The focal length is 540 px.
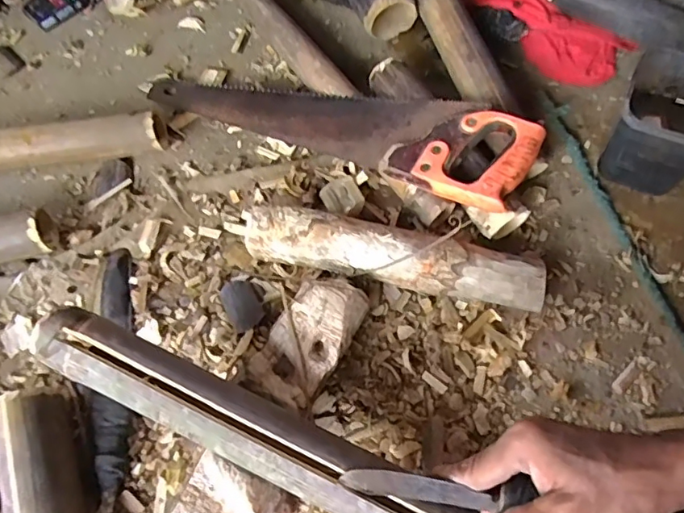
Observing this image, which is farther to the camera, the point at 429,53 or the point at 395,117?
the point at 429,53

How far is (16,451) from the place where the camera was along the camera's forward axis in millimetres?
476

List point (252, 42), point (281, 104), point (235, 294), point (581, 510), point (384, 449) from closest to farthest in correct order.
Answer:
1. point (581, 510)
2. point (384, 449)
3. point (235, 294)
4. point (281, 104)
5. point (252, 42)

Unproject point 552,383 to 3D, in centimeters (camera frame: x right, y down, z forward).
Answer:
(21.5, 12.9, 54.5)

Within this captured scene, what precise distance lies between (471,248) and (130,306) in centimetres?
37.2

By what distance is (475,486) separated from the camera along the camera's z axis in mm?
378

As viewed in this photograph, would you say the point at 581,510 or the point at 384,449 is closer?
the point at 581,510

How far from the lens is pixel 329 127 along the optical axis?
25.36 inches

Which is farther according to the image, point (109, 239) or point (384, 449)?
point (109, 239)

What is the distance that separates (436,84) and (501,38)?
108 mm

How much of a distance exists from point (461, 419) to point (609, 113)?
44.4 cm

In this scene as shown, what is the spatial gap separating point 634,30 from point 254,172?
0.529 m

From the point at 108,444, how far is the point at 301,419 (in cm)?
19.3

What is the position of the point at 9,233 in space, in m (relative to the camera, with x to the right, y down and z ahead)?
(-0.361, -0.025, 0.597)

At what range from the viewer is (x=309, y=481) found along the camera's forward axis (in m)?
0.434

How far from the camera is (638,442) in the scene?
348 millimetres

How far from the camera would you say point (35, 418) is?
19.60 inches

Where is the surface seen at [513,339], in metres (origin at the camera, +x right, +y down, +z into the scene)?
(0.181, 0.087, 0.567)

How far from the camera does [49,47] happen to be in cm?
78.2

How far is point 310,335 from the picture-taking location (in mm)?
526

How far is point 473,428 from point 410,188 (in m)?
0.265

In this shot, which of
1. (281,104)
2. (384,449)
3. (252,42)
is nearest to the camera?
(384,449)

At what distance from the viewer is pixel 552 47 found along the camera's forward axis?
2.339 ft
